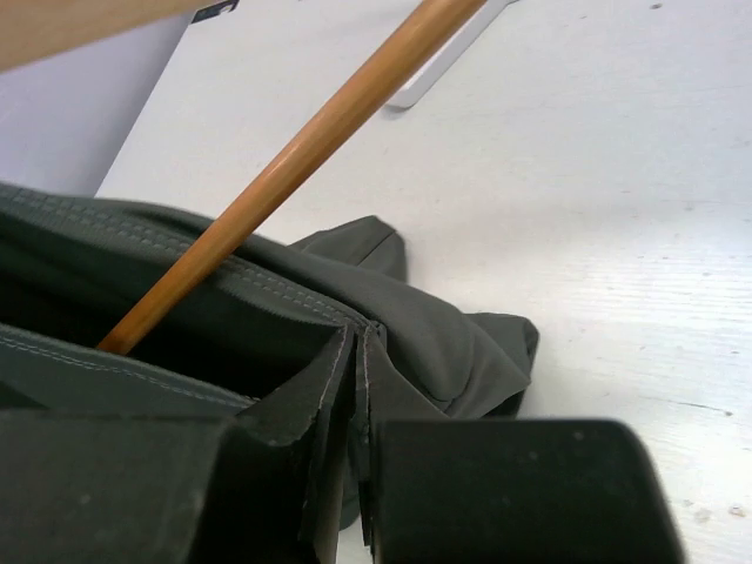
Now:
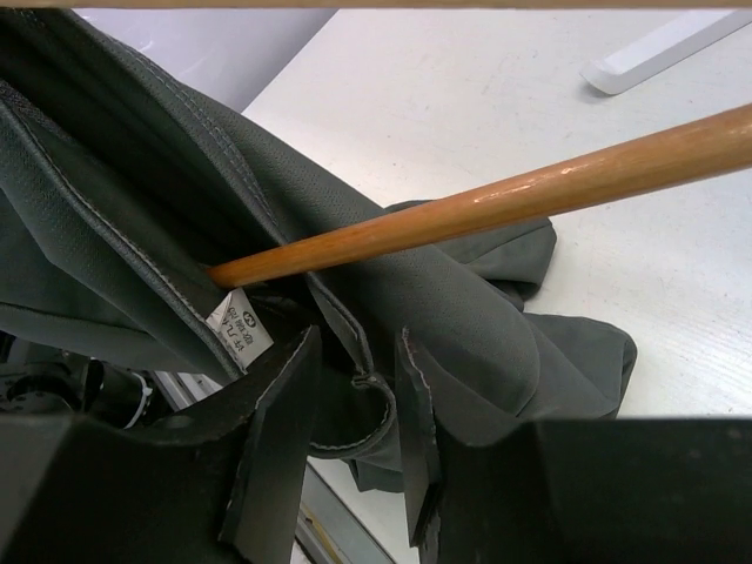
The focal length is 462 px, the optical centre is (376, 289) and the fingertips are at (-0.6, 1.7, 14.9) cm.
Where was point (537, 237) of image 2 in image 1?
[387, 247]
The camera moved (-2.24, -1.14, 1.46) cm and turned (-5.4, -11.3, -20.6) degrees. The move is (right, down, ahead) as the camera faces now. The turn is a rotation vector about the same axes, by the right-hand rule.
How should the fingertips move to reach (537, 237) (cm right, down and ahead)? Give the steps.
In image 1: (387, 247)
Lens distortion: small
Corrected for the turn = (387, 247) rotated by (5.4, 11.3, 20.6) degrees = (501, 225)
Shift in x = 501 - 537 = -36 px
Pixels from centre = 501 - 376 = 125 px
Depth = (focal length · move right - pixels from centre · move ahead) / shift = (462 · (-2.24) - 125 · 1.46) / (-36) = (-1034.88 - 182.5) / (-36) = -1217.38 / (-36) = 33.8 cm
Right of the camera = (x - centre x) · depth / focal length = (537 - 376) · 33.8 / 462 = 11.8 cm
Down from the camera = (y - centre y) · depth / focal length = (237 - 289) · 33.8 / 462 = -3.8 cm
Offset = (right, down, depth) - fingertips = (11.8, -3.8, 33.8) - (-0.6, 1.7, 14.9) = (12.4, -5.5, 18.9) cm
Between the fingers? no
